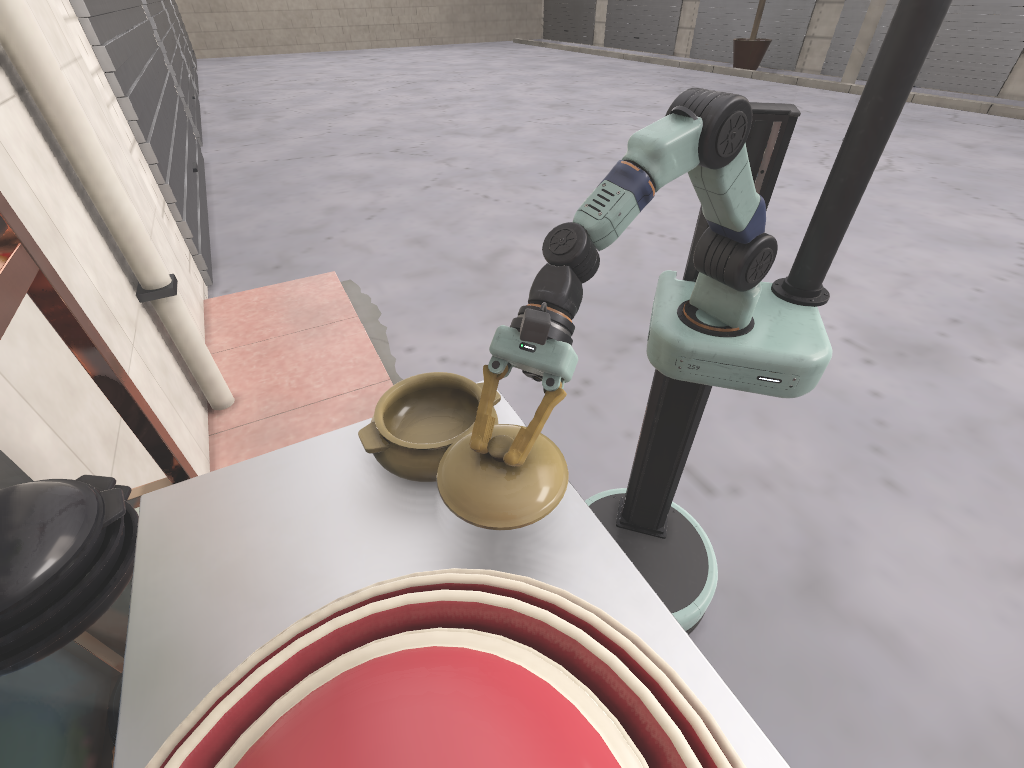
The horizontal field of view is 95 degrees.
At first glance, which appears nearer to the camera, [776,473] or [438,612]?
[438,612]

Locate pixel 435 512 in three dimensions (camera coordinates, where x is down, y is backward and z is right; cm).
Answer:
(16.2, -58.9, -9.6)

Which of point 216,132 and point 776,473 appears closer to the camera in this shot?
point 776,473

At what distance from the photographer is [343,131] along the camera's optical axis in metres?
6.102

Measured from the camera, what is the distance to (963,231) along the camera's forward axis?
11.247ft

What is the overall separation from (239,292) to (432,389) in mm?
2519

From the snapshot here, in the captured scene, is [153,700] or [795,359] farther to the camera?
[795,359]

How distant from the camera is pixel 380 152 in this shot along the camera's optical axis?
17.347 ft

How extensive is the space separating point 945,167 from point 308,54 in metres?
15.617

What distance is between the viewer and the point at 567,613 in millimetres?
265

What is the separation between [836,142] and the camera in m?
5.401

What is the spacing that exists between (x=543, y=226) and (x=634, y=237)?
27.12 inches

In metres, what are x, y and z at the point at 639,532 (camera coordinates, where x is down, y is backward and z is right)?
(0.424, -1.337, 0.364)

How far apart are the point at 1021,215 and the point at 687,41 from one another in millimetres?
11011

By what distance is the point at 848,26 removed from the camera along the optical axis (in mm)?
8748

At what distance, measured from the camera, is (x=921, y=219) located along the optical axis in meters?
3.611

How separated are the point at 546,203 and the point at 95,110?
2.914 m

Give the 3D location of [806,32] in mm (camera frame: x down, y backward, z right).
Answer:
(-7071, -9418, 5924)

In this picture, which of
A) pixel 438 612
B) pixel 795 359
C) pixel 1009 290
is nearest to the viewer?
pixel 438 612

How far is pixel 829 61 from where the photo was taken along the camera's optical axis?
9202 millimetres

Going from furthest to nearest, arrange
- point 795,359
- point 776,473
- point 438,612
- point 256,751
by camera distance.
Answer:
point 776,473 → point 795,359 → point 438,612 → point 256,751

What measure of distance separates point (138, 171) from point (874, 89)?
277.6 cm

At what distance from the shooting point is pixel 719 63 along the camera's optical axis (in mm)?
11054
